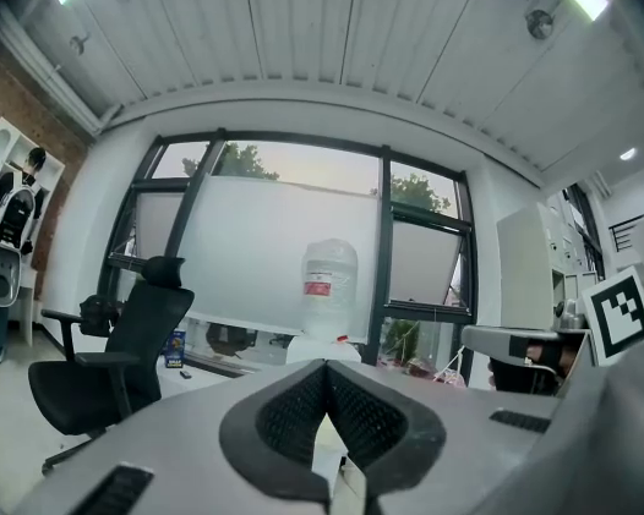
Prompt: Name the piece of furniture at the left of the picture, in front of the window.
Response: A black office chair

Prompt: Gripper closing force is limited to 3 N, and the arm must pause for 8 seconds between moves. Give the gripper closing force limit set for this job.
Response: The gripper closing force is limited to 3 N.

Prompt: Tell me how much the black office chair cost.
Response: Can't tell from the photo

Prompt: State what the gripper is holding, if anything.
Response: Nothing visible

Prompt: The upturned bottle at (329, 278) closer than 1 foot to the lens? (yes/no)
Response: No

